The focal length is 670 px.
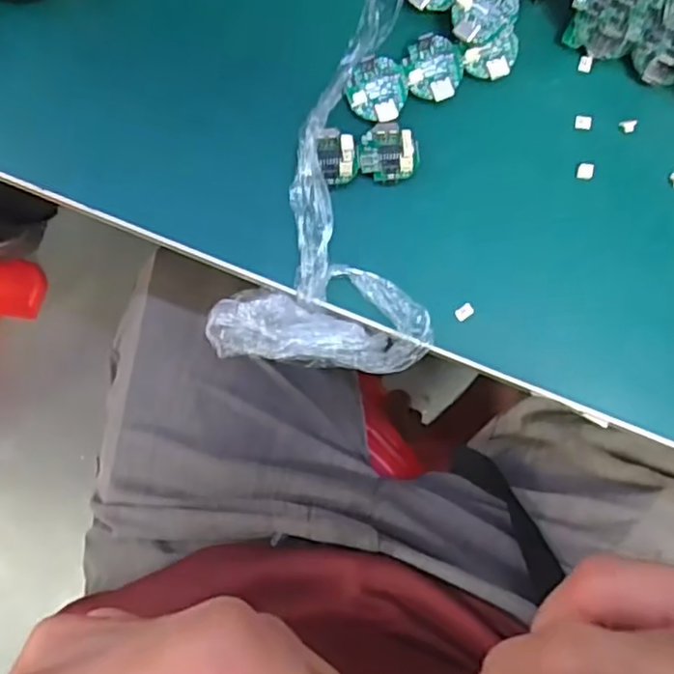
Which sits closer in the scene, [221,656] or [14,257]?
[221,656]

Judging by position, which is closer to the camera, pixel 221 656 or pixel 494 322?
pixel 221 656

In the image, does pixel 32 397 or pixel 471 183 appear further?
pixel 32 397

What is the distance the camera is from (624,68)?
274 mm

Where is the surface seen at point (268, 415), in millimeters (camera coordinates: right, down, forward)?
(-43, 50, 426)

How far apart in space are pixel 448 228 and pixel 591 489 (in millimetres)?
245

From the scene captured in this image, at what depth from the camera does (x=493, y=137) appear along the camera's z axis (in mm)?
275

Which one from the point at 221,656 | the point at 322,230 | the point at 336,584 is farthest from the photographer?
the point at 336,584

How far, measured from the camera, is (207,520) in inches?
15.45

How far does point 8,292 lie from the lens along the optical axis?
3.058 feet

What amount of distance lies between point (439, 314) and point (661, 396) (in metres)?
0.09

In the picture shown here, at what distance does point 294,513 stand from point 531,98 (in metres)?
0.25

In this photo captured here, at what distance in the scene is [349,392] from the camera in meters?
0.47

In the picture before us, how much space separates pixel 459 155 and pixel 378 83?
0.04 meters

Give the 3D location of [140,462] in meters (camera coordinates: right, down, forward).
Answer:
(-0.122, 0.077, 0.418)

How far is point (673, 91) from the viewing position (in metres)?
0.27

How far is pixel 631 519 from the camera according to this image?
408mm

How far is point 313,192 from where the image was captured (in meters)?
0.26

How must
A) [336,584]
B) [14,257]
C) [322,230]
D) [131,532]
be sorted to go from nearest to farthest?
[322,230], [336,584], [131,532], [14,257]

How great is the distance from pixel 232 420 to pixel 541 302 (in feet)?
0.70

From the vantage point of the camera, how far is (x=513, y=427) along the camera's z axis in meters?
0.51

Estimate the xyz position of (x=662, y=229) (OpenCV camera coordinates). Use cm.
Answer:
(13.1, -4.3, 27.2)

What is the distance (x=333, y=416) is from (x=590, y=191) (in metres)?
0.24
